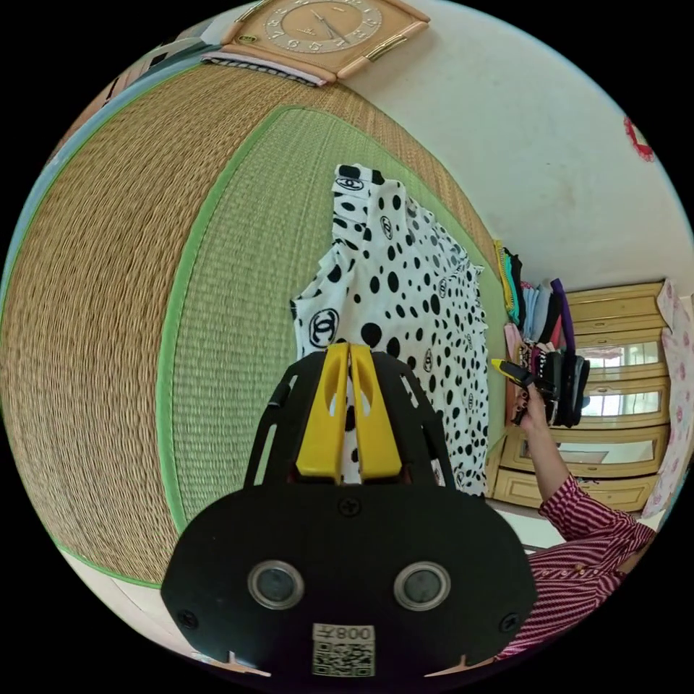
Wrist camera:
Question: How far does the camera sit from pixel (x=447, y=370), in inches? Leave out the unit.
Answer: 15.0

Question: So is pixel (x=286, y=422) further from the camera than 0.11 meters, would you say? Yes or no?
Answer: no

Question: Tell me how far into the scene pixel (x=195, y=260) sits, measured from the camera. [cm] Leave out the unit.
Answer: 13.9

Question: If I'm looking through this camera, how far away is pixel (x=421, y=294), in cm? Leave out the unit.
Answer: 32.6

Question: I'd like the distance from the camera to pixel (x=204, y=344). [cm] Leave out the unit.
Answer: 14.3

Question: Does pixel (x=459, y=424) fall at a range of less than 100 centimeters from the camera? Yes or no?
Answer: yes

